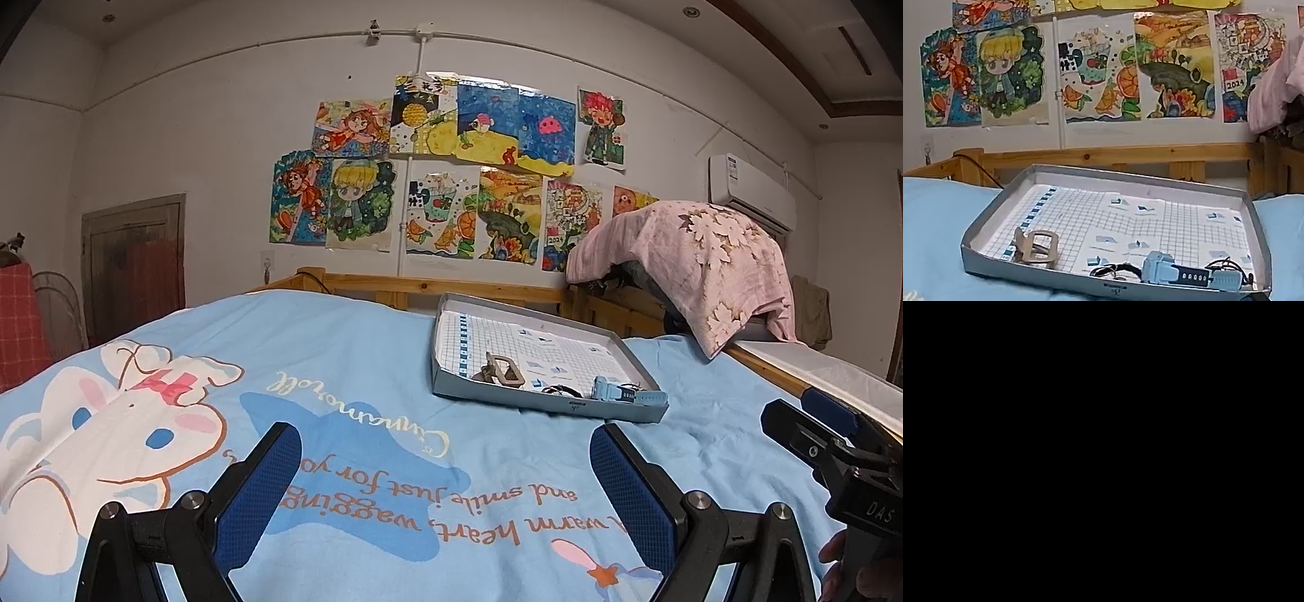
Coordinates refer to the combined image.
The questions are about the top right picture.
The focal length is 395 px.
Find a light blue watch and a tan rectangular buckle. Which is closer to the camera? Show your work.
Light blue watch: at (1181, 271), depth ≈ 37.1 cm
Tan rectangular buckle: at (1035, 245), depth ≈ 44.7 cm
Comparison: 37.1 < 44.7
Answer: light blue watch
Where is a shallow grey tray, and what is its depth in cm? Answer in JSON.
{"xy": [1260, 258], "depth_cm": 42.8}
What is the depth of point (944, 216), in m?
0.538
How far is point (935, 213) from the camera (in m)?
0.540
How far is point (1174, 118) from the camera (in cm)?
128.2
